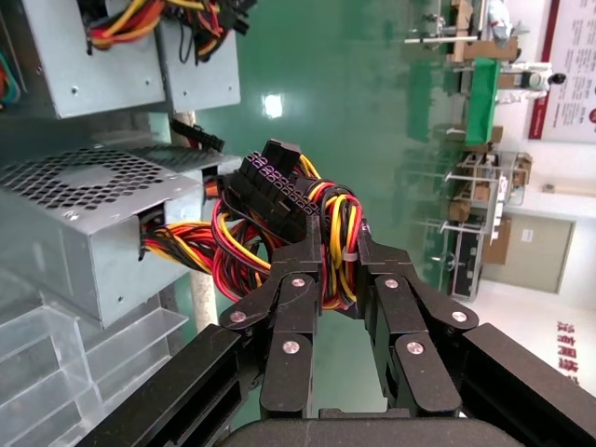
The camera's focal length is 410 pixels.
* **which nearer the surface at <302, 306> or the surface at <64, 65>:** The surface at <302, 306>.
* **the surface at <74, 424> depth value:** 42.9 cm.
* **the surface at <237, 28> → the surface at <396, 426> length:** 24.6 cm.
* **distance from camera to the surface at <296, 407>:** 7.4 cm.
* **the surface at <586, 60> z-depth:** 410.5 cm.
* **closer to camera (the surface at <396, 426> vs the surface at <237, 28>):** The surface at <396, 426>.
